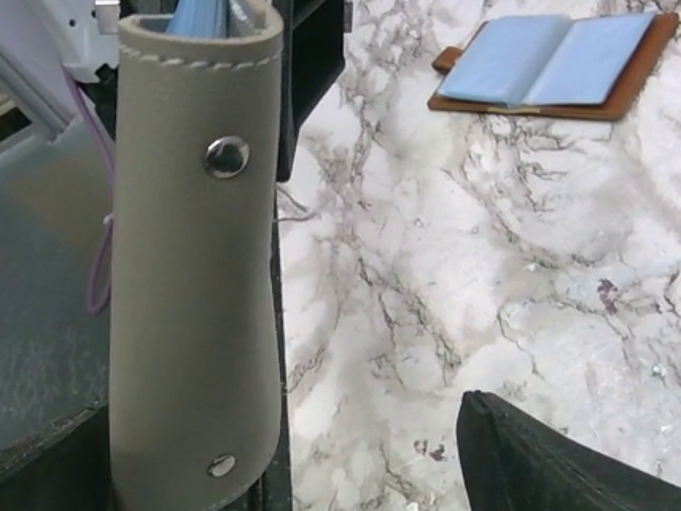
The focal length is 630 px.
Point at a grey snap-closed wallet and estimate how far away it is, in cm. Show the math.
Position in the image: (193, 331)
Edges: (114, 242), (270, 243)
Apparent size = √((270 - 114)² + (243 - 242)²) = 156 px
Physical size ≈ 2.4 cm
Depth = focal length × physical size / apparent size = 630 × 2.4 / 156 = 9.7 cm
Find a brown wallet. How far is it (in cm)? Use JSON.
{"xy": [664, 26], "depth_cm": 43.7}
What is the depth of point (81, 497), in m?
0.124
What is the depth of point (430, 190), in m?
0.465
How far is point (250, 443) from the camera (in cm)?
13.2
